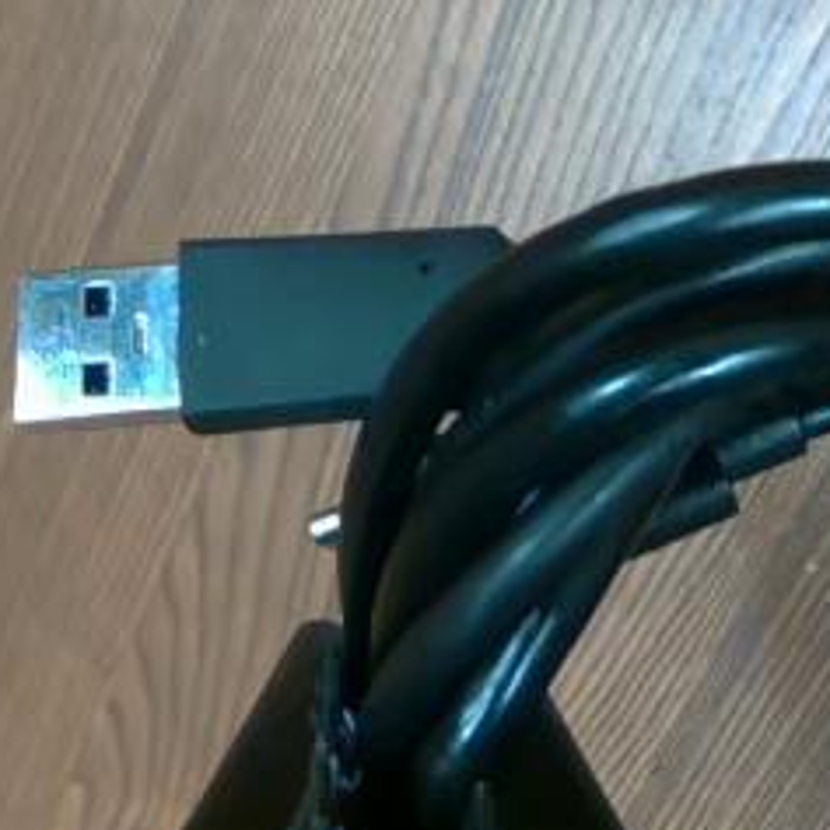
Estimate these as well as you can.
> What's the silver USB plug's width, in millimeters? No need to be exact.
12 mm
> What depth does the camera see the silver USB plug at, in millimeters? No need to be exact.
83 mm
